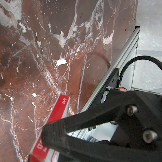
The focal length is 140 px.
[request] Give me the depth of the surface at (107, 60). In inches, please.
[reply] ~16.9 in.
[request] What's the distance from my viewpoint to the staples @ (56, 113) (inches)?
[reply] ~4.6 in.
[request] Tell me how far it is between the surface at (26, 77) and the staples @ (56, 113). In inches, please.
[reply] ~3.3 in.
